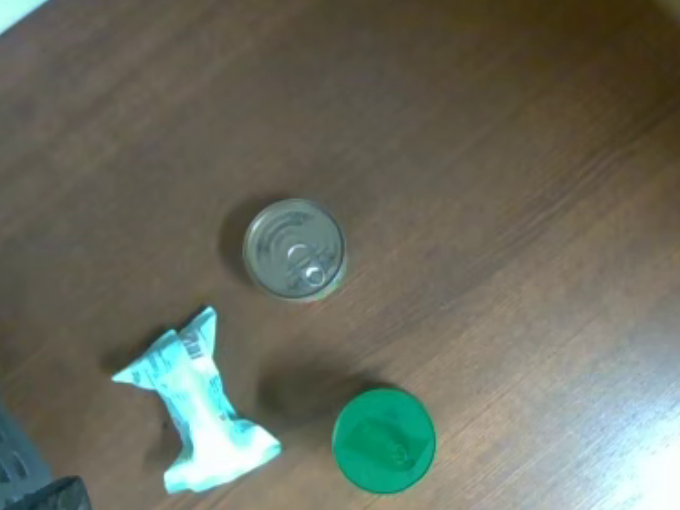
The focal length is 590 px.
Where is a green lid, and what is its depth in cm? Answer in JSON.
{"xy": [387, 436], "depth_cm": 37.0}
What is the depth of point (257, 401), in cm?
45.4
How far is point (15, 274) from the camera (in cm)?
46.5
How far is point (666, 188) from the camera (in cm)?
48.1
